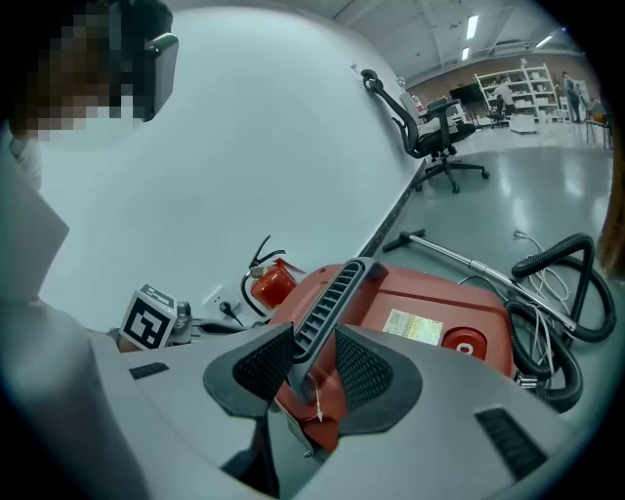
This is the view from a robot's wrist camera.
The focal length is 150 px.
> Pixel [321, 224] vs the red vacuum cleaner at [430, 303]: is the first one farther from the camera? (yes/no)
yes
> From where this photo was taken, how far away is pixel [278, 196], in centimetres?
It's about 51.4 centimetres away.
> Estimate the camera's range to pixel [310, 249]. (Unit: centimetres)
Somewhere near 59.5 centimetres.
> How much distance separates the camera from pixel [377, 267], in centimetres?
Roughly 13.3 centimetres.
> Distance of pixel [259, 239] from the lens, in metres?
That's 0.481 metres.
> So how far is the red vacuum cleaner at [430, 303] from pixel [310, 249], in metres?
approx 0.510 metres
